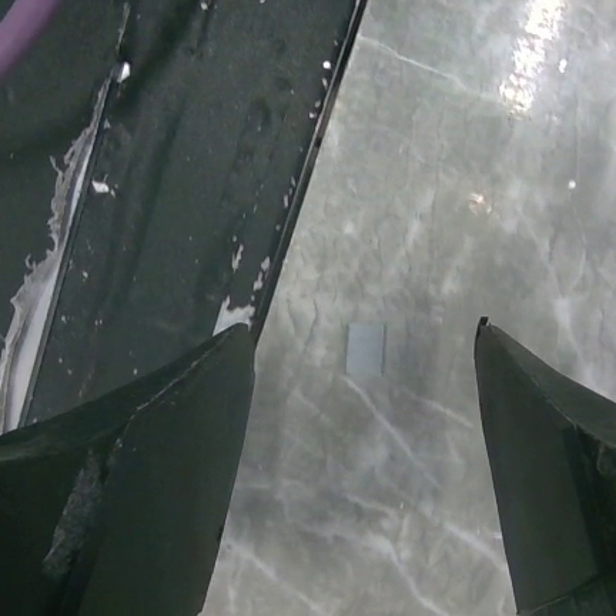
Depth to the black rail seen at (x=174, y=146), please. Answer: 17.2cm
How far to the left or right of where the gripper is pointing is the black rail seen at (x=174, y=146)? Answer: 5.9cm left
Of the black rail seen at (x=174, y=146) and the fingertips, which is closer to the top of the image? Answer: the black rail seen at (x=174, y=146)
